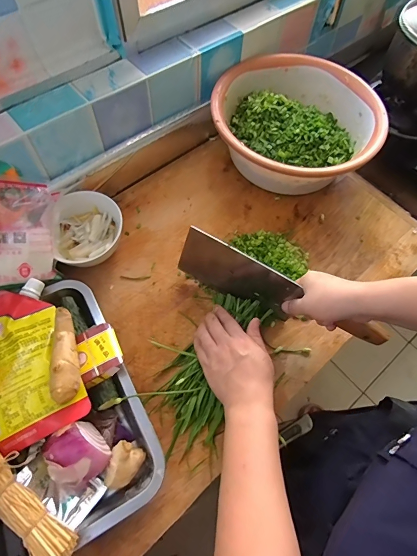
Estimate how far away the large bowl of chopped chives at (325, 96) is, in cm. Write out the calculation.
Edges: (211, 119), (388, 119)
Physical size ≈ 32.0 cm
Size in pixels = 388 - 211 = 177 px
Focal length ≈ 340 px
Depth = focal length · physical size / size in pixels = 340 · 32.0 / 177 = 61.5 cm
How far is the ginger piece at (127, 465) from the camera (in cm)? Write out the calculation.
Edges: (133, 442), (117, 490)
Physical size ≈ 5.8 cm
Size in pixels = √((133 - 117)² + (490 - 442)²) = 51 px
Depth = focal length · physical size / size in pixels = 340 · 5.8 / 51 = 38.7 cm
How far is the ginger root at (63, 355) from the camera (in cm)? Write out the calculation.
Edges: (64, 308), (64, 404)
Physical size ≈ 11.2 cm
Size in pixels = 404 - 308 = 96 px
Depth = focal length · physical size / size in pixels = 340 · 11.2 / 96 = 39.7 cm
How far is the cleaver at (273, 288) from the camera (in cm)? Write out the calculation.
Edges: (185, 237), (382, 344)
Physical size ≈ 31.1 cm
Size in pixels = √((382 - 185)² + (344 - 237)²) = 224 px
Depth = focal length · physical size / size in pixels = 340 · 31.1 / 224 = 47.2 cm
